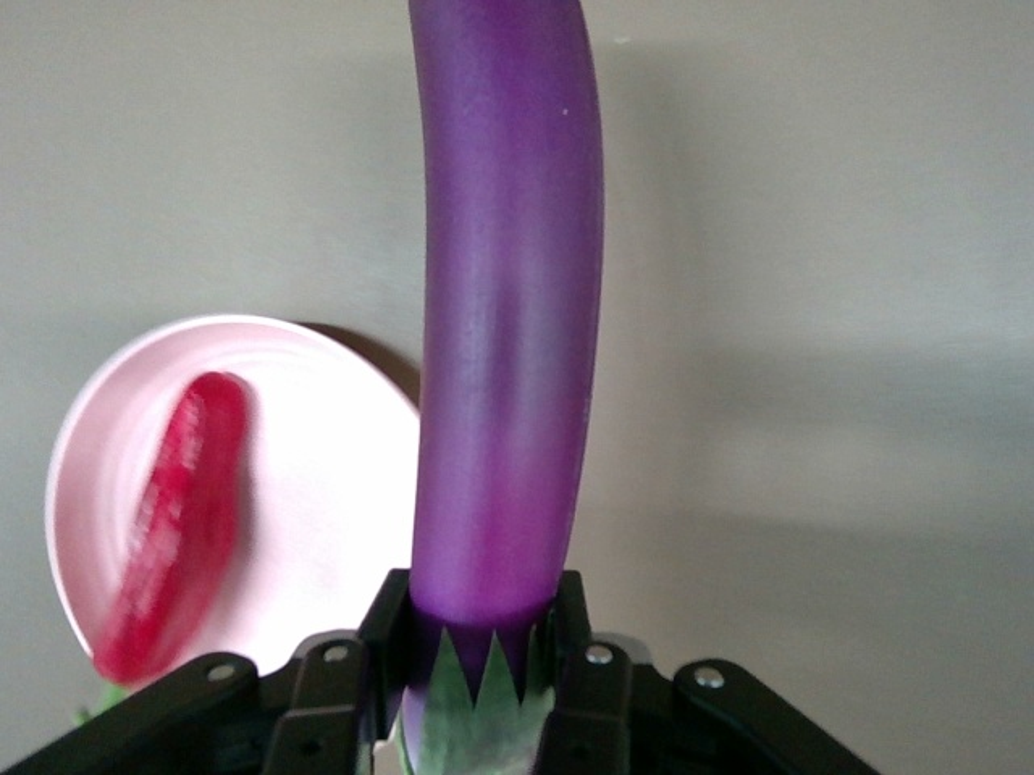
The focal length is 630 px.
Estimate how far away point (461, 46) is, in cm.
10.8
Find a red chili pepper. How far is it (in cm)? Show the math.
Pixel: (184, 532)
Opposite edges: (136, 683), (235, 376)
Size in the image = √((235 − 136)² + (683 − 376)²) = 323 px
Real size ≈ 13.4 cm
Depth = focal length × real size ÷ size in the image = 630 × 13.4 ÷ 323 = 26.1 cm
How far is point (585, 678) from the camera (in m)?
0.109
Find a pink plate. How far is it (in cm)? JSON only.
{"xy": [332, 444], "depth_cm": 27.5}
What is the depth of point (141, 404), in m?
0.283
